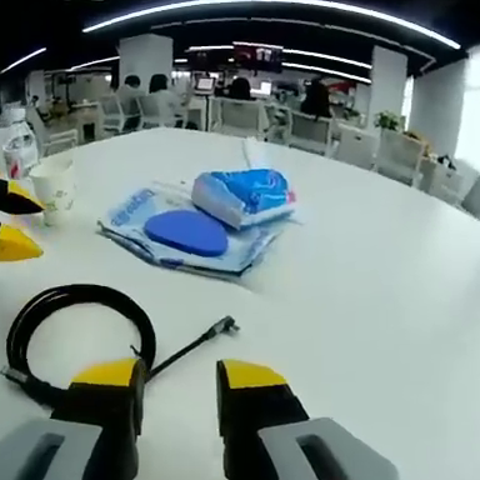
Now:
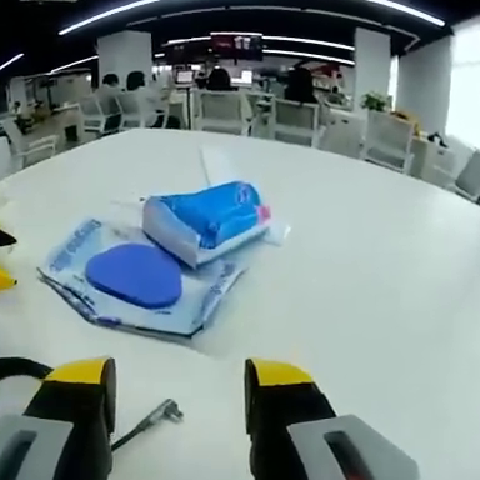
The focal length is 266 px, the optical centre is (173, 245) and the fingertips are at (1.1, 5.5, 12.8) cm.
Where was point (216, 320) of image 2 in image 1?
[257, 267]
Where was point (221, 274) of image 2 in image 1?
[258, 236]
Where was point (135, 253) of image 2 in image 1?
[186, 216]
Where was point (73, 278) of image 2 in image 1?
[132, 231]
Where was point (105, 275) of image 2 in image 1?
[162, 230]
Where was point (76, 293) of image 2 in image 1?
[138, 241]
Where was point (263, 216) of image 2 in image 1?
[290, 199]
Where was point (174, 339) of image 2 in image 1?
[225, 277]
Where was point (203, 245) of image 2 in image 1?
[247, 210]
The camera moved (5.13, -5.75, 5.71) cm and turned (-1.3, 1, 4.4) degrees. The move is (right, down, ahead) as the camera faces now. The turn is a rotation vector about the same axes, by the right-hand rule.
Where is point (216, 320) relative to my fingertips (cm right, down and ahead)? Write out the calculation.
Match in image 1: (257, 267)
Lens distortion: small
Corrected for the turn = (257, 267) rotated by (1.3, -1, -4.4) degrees = (253, 255)
Parallax in y = 255 − 320 = -65 px
Pixels from centre = 255 − 245 = 10 px
Depth = (focal length × move down − pixels from centre × move ahead) / parallax = (266 × (-5.75) − 10 × 5.71) / (-65) = (-1529.5 − 57.1) / (-65) = -1586.6 / (-65) = 24.4 cm
Right of the camera ≈ 4.1 cm
Down from the camera ≈ 7.1 cm
Offset = (right, down, depth) − fingertips = (4.1, 7.1, 24.4) − (1.1, 5.5, 12.8) = (3.0, 1.6, 11.6) cm
Is that point where the fingertips would close? no
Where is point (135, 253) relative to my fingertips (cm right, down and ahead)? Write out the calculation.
Match in image 1: (186, 216)
Lens distortion: small
Corrected for the turn = (186, 216) rotated by (1.3, -1, -4.4) degrees = (179, 209)
Parallax in x = 179 − 135 = 44 px
Pixels from centre = 179 − 173 = 6 px
Depth = (focal length × move right − pixels from centre × move ahead) / parallax = (266 × 5.13 − 6 × 5.71) / 44 = (1364.58 − 34.26) / 44 = 1330.32 / 44 = 30.2 cm
Right of the camera = (x − centre x) × depth / focal length = (135 − 173) × 30.2 / 266 = -4.3 cm
Down from the camera = (y − centre y) × depth / focal length = (253 − 245) × 30.2 / 266 = 0.9 cm
Offset = (right, down, depth) − fingertips = (-4.3, 0.9, 30.2) − (1.1, 5.5, 12.8) = (-5.4, -4.6, 17.4) cm
Is that point where the fingertips would close? no
